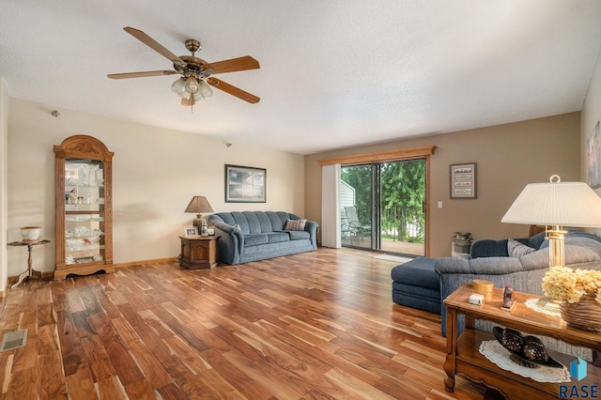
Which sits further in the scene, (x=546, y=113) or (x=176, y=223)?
(x=176, y=223)

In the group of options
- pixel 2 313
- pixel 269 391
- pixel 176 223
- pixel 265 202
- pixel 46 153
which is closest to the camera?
pixel 269 391

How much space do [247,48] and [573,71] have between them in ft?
10.9

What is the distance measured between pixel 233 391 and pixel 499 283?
6.67 feet

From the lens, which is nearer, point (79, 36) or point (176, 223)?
point (79, 36)

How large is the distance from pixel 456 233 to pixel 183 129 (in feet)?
18.0

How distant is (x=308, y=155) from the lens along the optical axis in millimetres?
7586

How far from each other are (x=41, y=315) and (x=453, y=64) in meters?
4.78

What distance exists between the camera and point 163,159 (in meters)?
5.01

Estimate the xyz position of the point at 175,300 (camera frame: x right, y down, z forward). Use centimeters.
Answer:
(-148, 118, 310)

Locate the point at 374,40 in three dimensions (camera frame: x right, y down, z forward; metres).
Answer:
(0.62, -1.34, 2.22)

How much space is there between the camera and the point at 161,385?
1.65 meters

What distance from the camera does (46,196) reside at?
12.8ft

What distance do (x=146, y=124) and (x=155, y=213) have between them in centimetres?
164

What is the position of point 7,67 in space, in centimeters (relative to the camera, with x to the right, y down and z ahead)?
(-307, -139, 276)

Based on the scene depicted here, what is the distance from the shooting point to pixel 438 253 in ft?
16.9

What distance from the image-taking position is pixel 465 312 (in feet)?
5.05

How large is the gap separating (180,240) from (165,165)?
4.93 ft

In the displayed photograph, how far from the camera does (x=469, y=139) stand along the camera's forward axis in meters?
4.80

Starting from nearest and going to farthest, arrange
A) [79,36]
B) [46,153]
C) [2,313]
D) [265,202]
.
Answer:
[79,36] < [2,313] < [46,153] < [265,202]

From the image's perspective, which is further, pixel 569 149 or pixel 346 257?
pixel 346 257

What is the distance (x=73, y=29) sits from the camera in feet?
7.02

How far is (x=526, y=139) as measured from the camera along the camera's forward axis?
425 cm
